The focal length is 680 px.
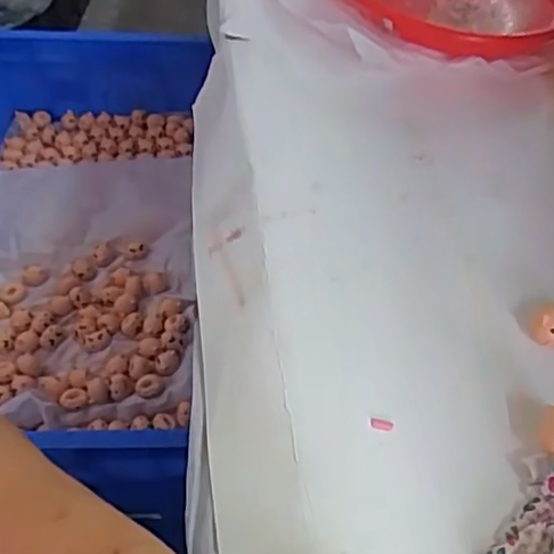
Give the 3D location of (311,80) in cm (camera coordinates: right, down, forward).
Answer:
(2.7, -14.7, 51.6)

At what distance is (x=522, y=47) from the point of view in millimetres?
529

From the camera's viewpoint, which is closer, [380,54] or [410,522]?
[410,522]

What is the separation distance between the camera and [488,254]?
439mm

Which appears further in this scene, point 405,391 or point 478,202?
point 478,202

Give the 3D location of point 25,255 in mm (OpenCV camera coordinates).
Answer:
(-322, -26, 923)

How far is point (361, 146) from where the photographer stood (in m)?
0.482

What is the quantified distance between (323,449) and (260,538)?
0.181 ft

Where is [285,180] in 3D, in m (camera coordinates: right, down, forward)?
(0.007, -0.064, 0.463)

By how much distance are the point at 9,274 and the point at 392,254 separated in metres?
0.631

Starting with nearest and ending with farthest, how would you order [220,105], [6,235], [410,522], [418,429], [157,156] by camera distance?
[410,522]
[418,429]
[220,105]
[6,235]
[157,156]

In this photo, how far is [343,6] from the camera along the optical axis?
0.538 meters

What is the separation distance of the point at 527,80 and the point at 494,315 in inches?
9.08

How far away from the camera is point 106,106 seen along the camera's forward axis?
1094 mm

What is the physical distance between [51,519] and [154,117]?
872 millimetres

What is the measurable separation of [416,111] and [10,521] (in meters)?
0.379

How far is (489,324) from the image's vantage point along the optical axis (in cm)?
40.3

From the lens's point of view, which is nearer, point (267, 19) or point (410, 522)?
point (410, 522)

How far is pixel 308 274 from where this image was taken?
1.388 feet

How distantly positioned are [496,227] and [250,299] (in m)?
0.176

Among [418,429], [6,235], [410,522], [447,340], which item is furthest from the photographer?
[6,235]

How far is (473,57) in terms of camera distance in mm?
524

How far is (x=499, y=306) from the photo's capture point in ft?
1.352
